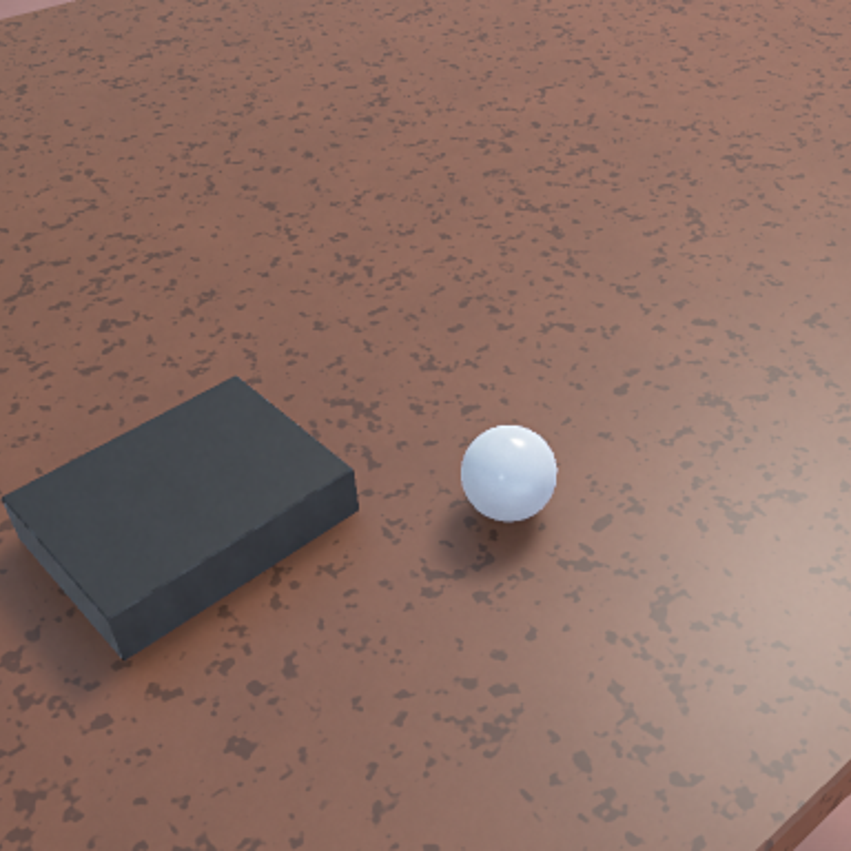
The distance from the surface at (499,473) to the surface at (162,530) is 13 cm.
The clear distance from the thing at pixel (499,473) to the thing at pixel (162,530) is 4 cm.
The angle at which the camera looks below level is 42°.
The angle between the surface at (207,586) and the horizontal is 90°.
